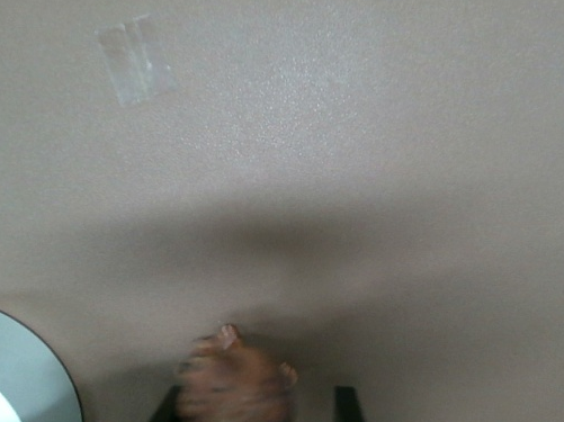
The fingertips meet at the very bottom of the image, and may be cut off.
What's the left-right separation from the fingertips to the small brown plush? In inches, please.
0.2 in to the left
From where this photo was taken, how far away is the small brown plush? In inches, please.
5.0 in
How far vertically does the small brown plush sit from the gripper's forward line, in the gripper's own frame? In inches, please.
0.8 in up
